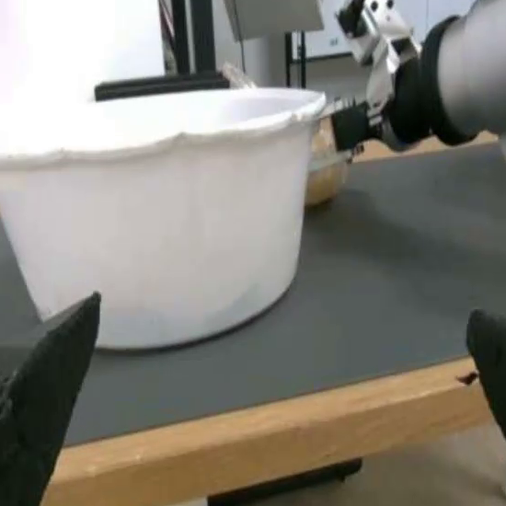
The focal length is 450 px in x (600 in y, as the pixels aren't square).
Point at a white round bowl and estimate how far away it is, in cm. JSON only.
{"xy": [156, 202], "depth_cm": 22.7}
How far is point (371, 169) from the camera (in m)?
0.550
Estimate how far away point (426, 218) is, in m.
0.403
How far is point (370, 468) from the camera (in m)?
1.260
